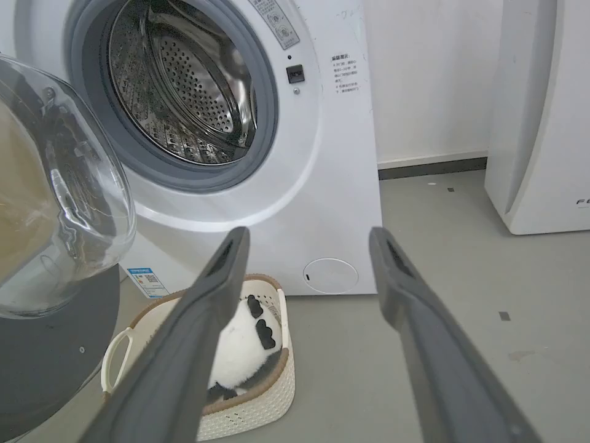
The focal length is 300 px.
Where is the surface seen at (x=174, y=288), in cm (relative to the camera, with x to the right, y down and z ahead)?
(-29.3, 16.2, 74.5)

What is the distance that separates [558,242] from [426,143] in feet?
1.447

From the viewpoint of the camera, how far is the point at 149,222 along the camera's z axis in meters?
0.619

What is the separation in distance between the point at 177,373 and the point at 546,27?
0.687 meters

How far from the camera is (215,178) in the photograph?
548mm

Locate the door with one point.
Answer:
(4,369)

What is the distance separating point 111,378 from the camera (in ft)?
1.596

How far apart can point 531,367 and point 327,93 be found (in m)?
0.553

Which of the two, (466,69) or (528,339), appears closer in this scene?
(528,339)

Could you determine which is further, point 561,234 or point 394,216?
point 394,216

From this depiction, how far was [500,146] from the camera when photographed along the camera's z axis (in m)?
0.694

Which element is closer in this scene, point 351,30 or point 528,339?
point 351,30

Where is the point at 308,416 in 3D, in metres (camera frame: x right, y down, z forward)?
(0.023, 0.332, 0.513)

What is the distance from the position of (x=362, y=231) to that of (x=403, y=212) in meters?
0.403

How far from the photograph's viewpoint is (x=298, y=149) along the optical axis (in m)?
0.482

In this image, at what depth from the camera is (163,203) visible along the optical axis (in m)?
0.603

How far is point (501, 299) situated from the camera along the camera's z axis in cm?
59.3

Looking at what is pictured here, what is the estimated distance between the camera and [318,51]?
37.5 centimetres
